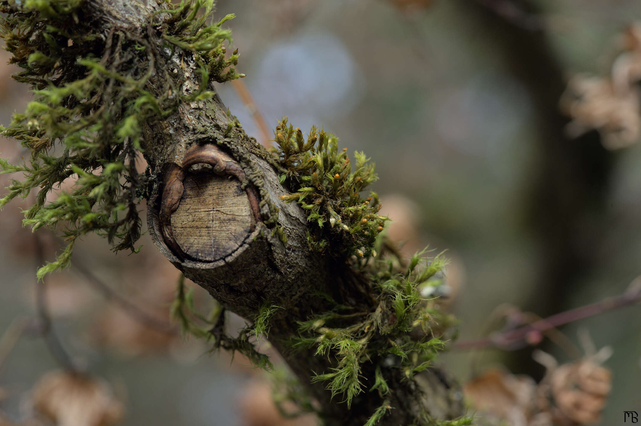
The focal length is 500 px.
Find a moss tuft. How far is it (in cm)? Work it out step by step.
Pixel: (330, 190)
Edges: (284, 118), (372, 256)
Size in pixels = sqrt((372 - 284)^2 + (256 - 118)^2) = 164 px
True size: about 4.3 cm
Distance from the camera = focal length * true size / size in pixels = 500 * 4.3 / 164 = 13.1 cm
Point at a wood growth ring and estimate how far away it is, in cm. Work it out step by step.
Pixel: (207, 206)
Edges: (204, 261), (210, 144)
Size in pixels = sqrt((210 - 204)^2 + (261 - 144)^2) = 117 px
True size: about 2.8 cm
Distance from the camera = focal length * true size / size in pixels = 500 * 2.8 / 117 = 12.0 cm
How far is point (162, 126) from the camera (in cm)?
12.0
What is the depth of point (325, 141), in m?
0.13
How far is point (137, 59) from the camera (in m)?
0.12
